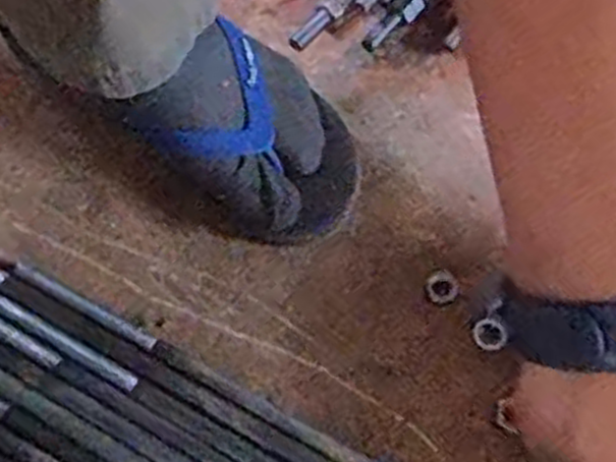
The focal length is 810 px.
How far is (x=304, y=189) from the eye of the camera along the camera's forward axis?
486 millimetres

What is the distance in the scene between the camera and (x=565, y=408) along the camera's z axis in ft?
0.757

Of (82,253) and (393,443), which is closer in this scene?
(393,443)

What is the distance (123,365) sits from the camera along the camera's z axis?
0.453m

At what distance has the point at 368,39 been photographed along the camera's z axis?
553 mm

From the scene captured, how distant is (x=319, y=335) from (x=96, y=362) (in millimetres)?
129

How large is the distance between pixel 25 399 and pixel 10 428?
0.68 inches

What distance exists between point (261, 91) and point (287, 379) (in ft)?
0.566

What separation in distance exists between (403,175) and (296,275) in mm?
96

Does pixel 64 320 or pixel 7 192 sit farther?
pixel 7 192

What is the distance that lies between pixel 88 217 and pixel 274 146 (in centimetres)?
12.7

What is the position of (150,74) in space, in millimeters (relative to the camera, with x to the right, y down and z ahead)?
(-87, -86, 444)

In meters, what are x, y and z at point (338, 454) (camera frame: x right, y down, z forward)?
(0.016, 0.120, 0.432)

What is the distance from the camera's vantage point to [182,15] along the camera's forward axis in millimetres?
437

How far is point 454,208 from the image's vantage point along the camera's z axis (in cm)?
50.0

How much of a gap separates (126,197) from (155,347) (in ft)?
0.349

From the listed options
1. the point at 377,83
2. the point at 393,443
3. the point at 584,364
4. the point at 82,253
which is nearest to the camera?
the point at 584,364

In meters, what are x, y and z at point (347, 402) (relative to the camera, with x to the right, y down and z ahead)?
(0.023, 0.097, 0.457)

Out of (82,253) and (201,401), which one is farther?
(82,253)

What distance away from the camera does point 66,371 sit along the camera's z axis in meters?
0.450

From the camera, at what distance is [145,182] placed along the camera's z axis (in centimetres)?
51.7

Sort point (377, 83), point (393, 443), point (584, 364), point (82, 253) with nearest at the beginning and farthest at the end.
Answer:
point (584, 364) → point (393, 443) → point (82, 253) → point (377, 83)

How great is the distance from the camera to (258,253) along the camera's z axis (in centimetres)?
49.2
